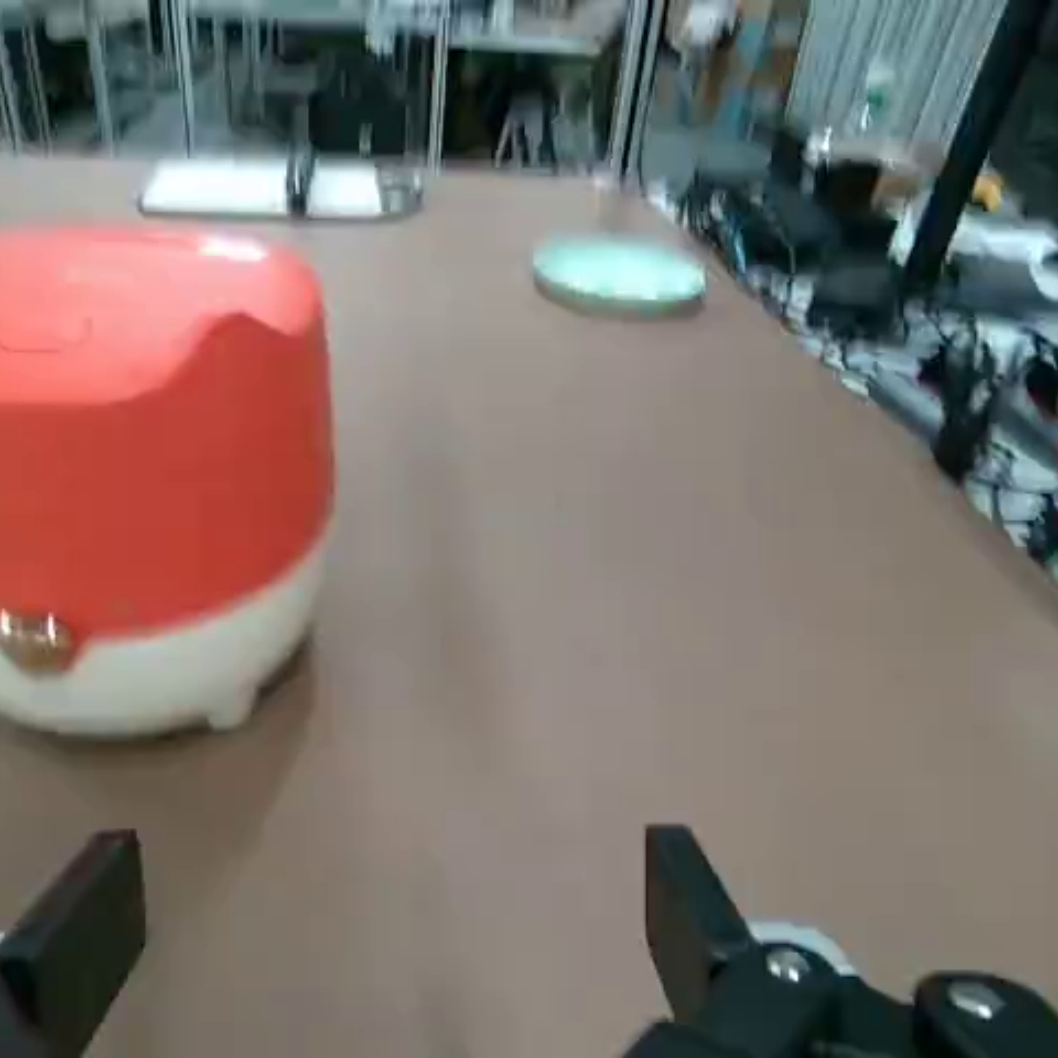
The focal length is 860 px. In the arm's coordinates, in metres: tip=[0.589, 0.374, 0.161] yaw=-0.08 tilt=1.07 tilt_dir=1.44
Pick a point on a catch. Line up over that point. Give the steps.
Catch: at (36, 644)
Going straight down, the gripper lands: below the picture
Offset right in the picture ~ -0.130 m
Offset up in the picture ~ 0.125 m
Picture right, in the arm's axes = (cos(yaw), sin(yaw)) = (cos(-0.08), sin(-0.08)) = (0.997, -0.080)
Picture up, in the arm's axes = (-sin(yaw), cos(yaw)) = (0.080, 0.997)
Move = offset right * picture right + offset up * picture up = -0.130 * (0.997, -0.080) + 0.125 * (0.080, 0.997) = (-0.120, 0.135) m
Goal = tip + move = (0.589, 0.374) + (-0.120, 0.135) = (0.469, 0.509) m
Length of the move = sqrt((-0.120)**2 + 0.135**2) = 0.181 m
Lined up before moving (within 0.02 m)? 0.181 >= 0.02, so no
